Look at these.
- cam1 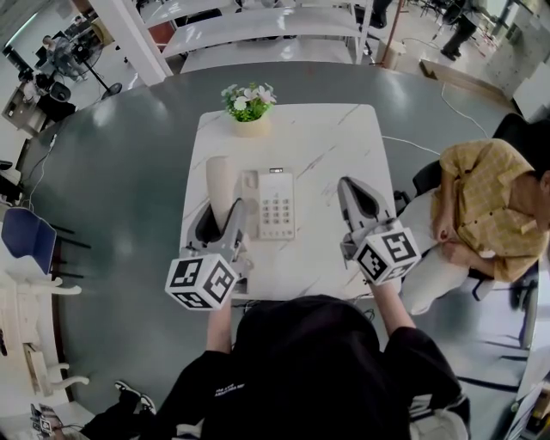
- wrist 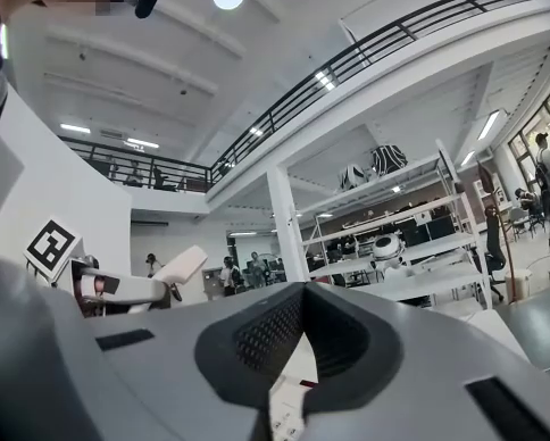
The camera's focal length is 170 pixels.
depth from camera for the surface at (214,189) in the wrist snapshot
3.84 metres
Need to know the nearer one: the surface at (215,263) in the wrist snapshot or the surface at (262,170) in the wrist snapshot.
The surface at (262,170) in the wrist snapshot
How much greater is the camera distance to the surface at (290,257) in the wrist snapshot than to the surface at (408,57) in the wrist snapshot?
1.34 metres
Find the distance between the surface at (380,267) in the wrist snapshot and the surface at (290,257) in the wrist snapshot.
1.15 metres
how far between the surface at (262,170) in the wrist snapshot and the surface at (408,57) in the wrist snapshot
2.47 metres
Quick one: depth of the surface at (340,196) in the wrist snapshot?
1.84 metres
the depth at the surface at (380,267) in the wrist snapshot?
1.45 metres
